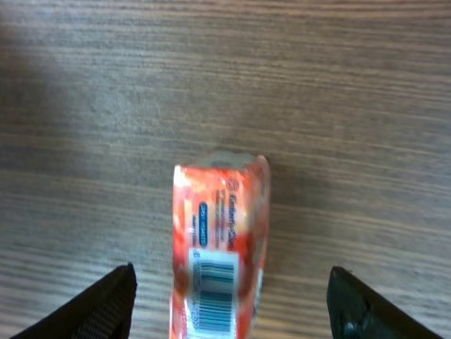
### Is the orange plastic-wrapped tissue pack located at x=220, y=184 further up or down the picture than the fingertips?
Up.

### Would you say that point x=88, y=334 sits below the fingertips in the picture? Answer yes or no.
Yes.

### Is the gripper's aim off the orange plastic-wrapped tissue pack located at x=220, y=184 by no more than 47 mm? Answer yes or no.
Yes.

